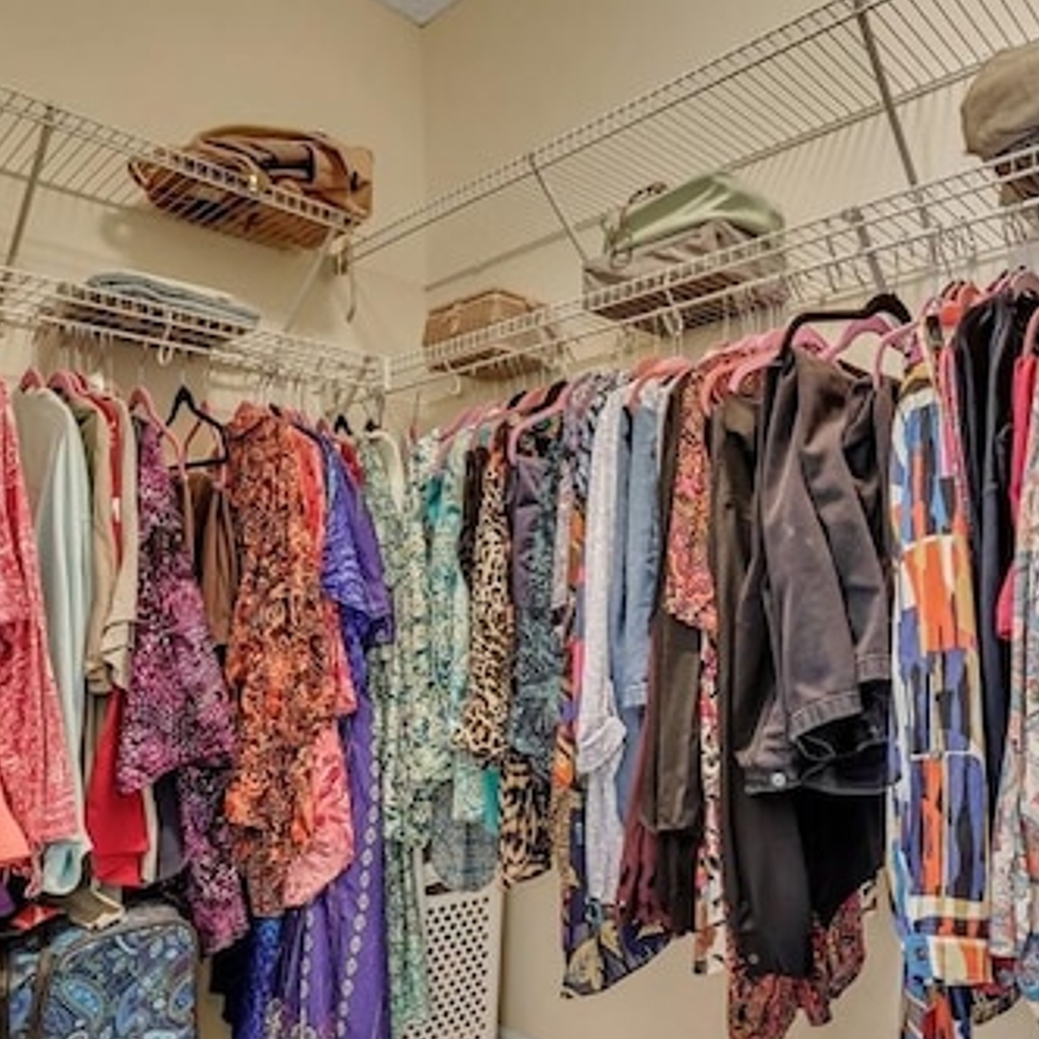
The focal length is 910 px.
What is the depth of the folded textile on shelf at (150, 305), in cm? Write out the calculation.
Edge pixels: (72, 291), (255, 329)
True size ≈ 35.7 cm
Size in pixels = √((255 − 72)² + (329 − 291)²) = 187 px
Depth = focal length × true size ÷ size in pixels = 910 × 35.7 ÷ 187 = 173.7 cm
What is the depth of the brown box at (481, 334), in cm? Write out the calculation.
Edge pixels: (422, 334), (554, 334)
True size ≈ 29.2 cm
Size in pixels = 554 − 422 = 132 px
Depth = focal length × true size ÷ size in pixels = 910 × 29.2 ÷ 132 = 201.3 cm
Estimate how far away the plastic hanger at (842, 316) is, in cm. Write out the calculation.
Edge pixels: (773, 359), (912, 317)
True size ≈ 19.2 cm
Size in pixels = √((912 − 773)² + (359 − 317)²) = 145 px
Depth = focal length × true size ÷ size in pixels = 910 × 19.2 ÷ 145 = 120.5 cm
